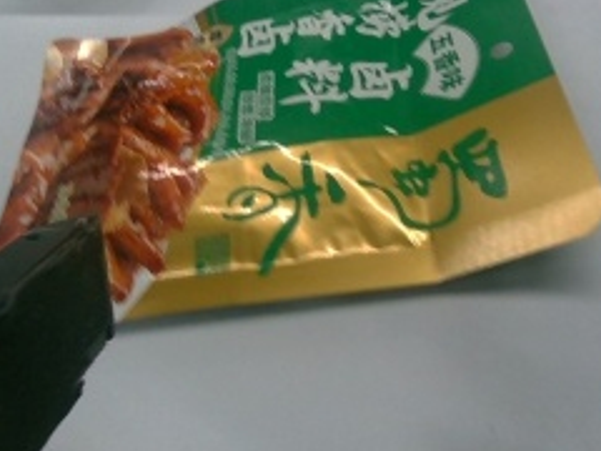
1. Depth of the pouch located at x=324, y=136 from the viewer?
Roughly 204 mm from the viewpoint.
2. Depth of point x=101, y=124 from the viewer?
Roughly 242 mm from the viewpoint.
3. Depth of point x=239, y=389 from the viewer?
Roughly 176 mm from the viewpoint.
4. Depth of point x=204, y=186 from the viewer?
Roughly 206 mm from the viewpoint.
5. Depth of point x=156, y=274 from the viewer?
Roughly 196 mm from the viewpoint.
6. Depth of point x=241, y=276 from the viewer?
Roughly 187 mm from the viewpoint.
